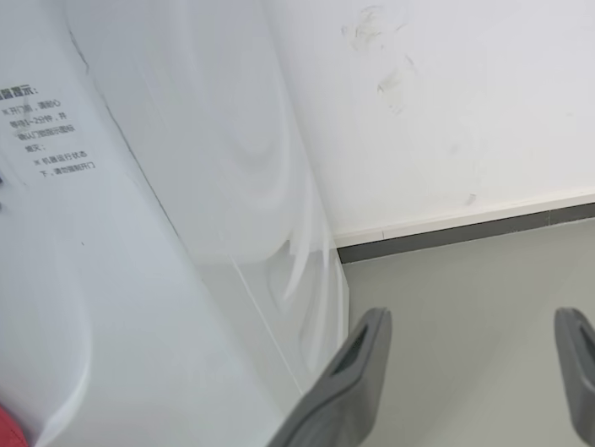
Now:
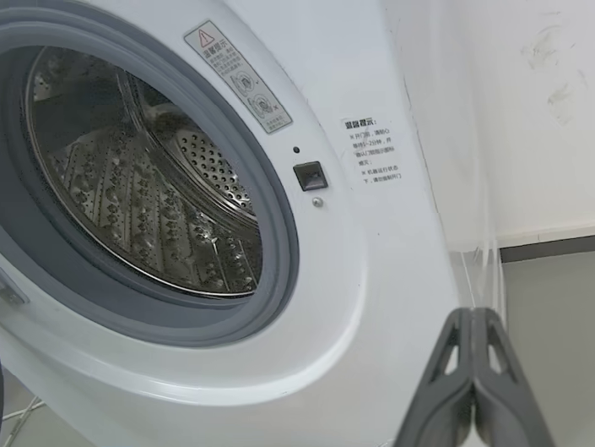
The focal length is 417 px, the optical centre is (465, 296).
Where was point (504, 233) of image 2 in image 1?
[342, 231]
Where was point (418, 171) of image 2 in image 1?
[119, 160]
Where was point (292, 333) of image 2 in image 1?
[10, 382]
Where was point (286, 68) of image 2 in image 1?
out of view
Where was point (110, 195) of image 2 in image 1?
out of view
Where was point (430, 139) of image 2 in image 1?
[146, 116]
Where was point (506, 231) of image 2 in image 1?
[345, 229]
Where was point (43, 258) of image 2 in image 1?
out of view
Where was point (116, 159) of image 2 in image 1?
out of view
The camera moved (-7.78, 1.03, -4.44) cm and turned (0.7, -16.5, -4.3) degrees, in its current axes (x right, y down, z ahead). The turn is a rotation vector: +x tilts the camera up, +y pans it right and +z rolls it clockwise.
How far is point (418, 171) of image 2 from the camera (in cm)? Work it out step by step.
Same point in image 1: (119, 160)
Lens distortion: too large to triangulate
Estimated depth ≈ 31.4 cm
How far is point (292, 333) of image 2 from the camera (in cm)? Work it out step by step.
Same point in image 1: (10, 382)
Lens distortion: too large to triangulate
Estimated depth ≈ 45.7 cm
